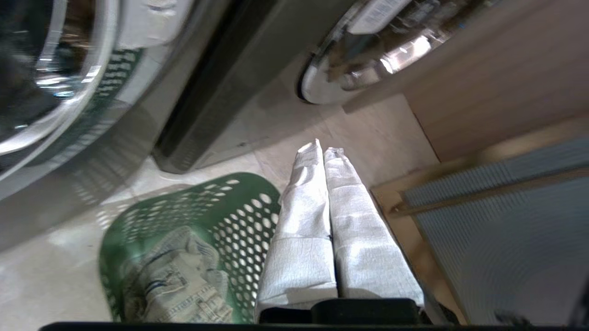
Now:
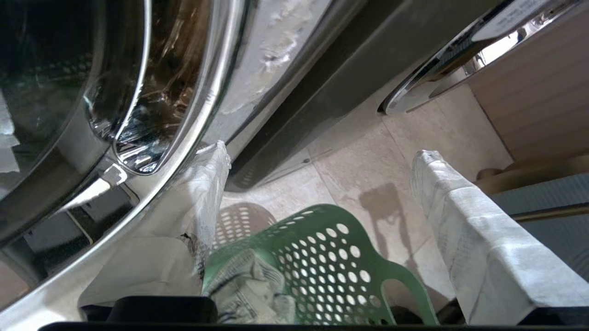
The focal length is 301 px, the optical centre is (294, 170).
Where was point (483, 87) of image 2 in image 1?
[416, 97]
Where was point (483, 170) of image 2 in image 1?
[412, 169]
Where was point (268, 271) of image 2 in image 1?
[203, 248]
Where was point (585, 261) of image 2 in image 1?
[482, 242]
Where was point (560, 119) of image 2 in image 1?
[474, 127]
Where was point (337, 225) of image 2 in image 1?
[260, 195]
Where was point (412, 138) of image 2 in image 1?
[349, 137]
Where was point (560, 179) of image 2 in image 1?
[462, 171]
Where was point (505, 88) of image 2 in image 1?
[433, 98]
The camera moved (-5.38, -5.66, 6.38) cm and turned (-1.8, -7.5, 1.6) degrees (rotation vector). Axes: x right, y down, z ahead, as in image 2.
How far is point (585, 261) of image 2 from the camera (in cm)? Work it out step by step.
In image 1: (482, 242)
Lens distortion: small
Corrected for the turn = (482, 242) rotated by (1.8, 7.5, -1.6) degrees = (542, 232)
Parallax in x = 542 - 585 = -43 px
Pixels from centre = 542 - 294 = 248 px
Depth = (focal length * move right - pixels from centre * move ahead) / parallax = (301 * (-5.38) - 248 * 6.38) / (-43) = (-1619.38 - 1582.24) / (-43) = -3201.62 / (-43) = 74.5 cm
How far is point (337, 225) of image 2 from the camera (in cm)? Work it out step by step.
In image 1: (260, 195)
Lens distortion: small
Corrected for the turn = (260, 195) rotated by (1.8, 7.5, -1.6) degrees = (300, 186)
Parallax in y = 186 - 225 = -39 px
Pixels from centre = 186 - 170 = 16 px
Depth = (focal length * move down - pixels from centre * move ahead) / parallax = (301 * (-5.66) - 16 * 6.38) / (-39) = (-1703.66 - 102.08) / (-39) = -1805.74 / (-39) = 46.3 cm
